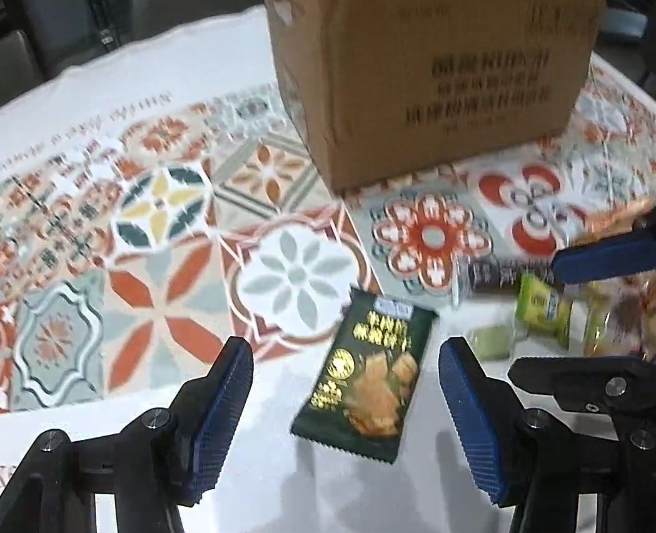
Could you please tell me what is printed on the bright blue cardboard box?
The box is brown, with dark printed characters.

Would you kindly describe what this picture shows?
Black gripper fingers with blue ridged pads reach toward a snack packet on a table with a patterned tile-style covering, with a cardboard box and other small packaged items nearby.

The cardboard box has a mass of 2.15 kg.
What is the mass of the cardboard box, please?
2.15 kg

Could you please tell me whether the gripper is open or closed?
The gripper is open.

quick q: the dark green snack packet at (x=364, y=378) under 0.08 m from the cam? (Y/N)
N

